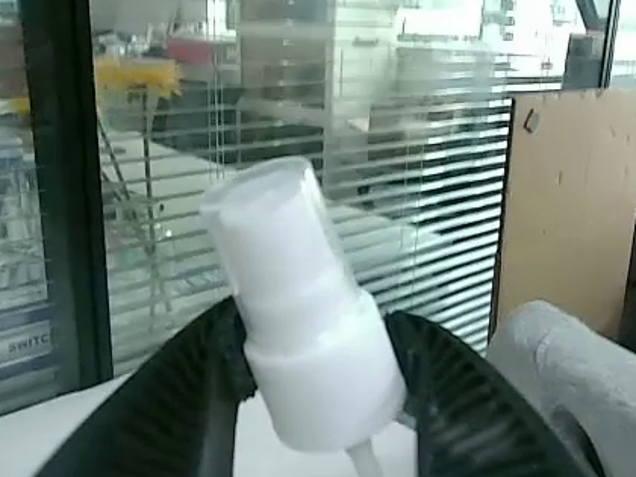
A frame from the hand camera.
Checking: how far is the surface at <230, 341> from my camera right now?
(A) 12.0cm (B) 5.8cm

A

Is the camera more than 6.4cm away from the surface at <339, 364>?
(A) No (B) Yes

B

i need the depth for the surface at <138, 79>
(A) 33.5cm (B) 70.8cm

B

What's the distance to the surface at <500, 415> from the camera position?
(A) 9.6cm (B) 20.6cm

A

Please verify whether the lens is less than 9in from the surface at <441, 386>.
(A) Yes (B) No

A

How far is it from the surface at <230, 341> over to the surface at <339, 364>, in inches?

0.8in

